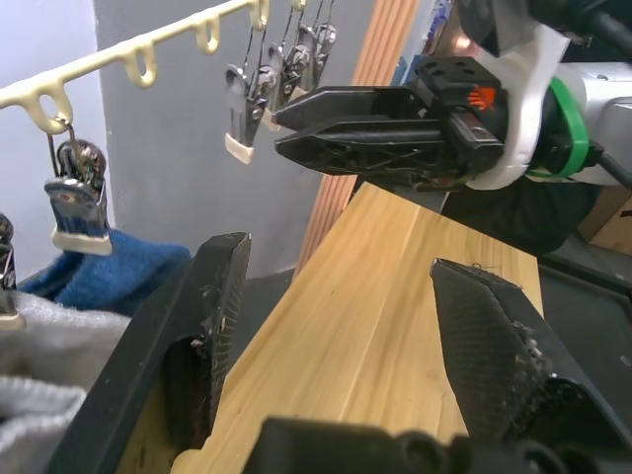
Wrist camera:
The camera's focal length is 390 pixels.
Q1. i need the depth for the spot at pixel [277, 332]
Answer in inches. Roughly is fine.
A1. 15

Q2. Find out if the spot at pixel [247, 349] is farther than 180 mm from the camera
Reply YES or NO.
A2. YES

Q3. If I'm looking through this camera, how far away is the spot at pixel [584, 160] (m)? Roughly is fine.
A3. 0.18

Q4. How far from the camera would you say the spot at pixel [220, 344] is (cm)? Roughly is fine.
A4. 7

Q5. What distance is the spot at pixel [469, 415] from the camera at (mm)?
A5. 78

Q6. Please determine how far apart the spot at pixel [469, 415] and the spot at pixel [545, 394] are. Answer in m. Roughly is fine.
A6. 0.02

